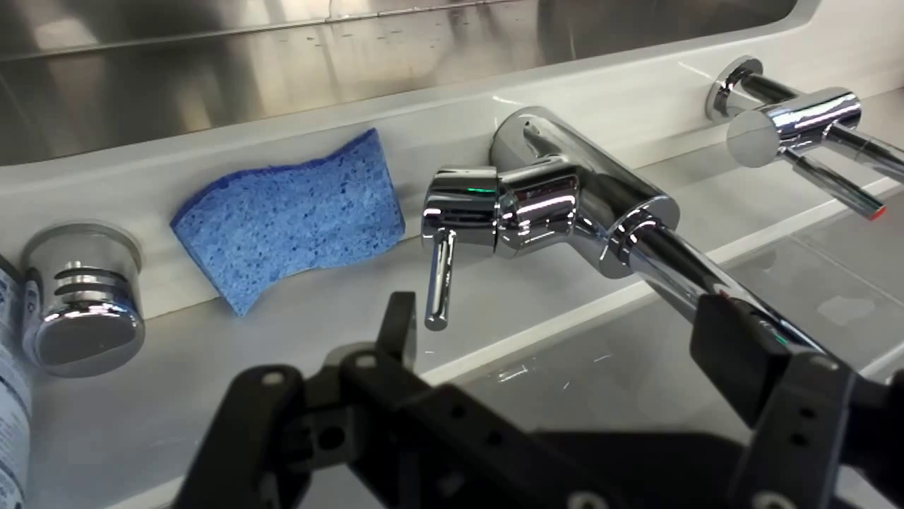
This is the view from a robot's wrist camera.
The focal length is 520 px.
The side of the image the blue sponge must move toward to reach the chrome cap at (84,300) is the left.
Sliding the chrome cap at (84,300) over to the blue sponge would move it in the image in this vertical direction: up.
